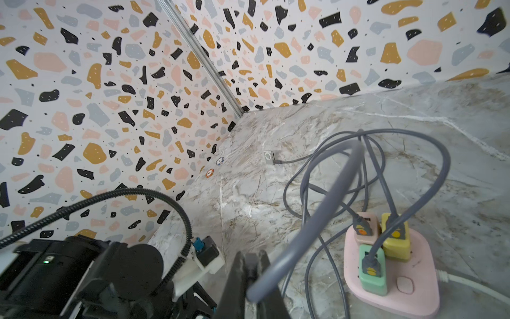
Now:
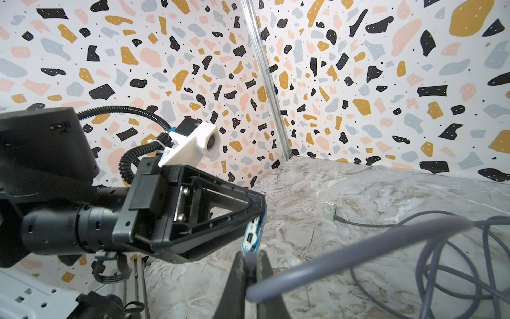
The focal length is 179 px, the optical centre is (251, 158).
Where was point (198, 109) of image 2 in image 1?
[129, 100]
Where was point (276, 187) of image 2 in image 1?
[231, 149]
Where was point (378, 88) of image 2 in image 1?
[289, 27]
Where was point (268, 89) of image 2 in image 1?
[198, 53]
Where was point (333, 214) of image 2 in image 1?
[272, 160]
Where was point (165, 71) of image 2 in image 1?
[73, 72]
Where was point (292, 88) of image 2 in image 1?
[219, 46]
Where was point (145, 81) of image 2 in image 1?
[56, 91]
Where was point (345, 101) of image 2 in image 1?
[268, 48]
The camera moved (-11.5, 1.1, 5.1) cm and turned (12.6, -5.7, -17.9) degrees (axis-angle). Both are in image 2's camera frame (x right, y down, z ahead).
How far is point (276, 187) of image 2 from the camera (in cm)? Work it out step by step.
In image 1: (231, 149)
Lens distortion: small
With the camera's turn undone = (231, 149) rotated by (-12.6, 5.7, 17.9) degrees = (246, 185)
Disparity in x = 246 − 276 = -30 px
Pixels from centre = 246 − 251 = -5 px
Depth = (focal length × move right − pixels from centre × move ahead) / disparity = (179 × (-11.5) − (-5) × 5.1) / (-30) = (-2058.5 − (-25.5)) / (-30) = -2033 / (-30) = 67.8 cm
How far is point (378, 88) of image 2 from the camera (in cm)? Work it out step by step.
In image 1: (289, 27)
Lens distortion: small, but non-square pixels can throw off triangulation
Estimated depth ≈ 51.6 cm
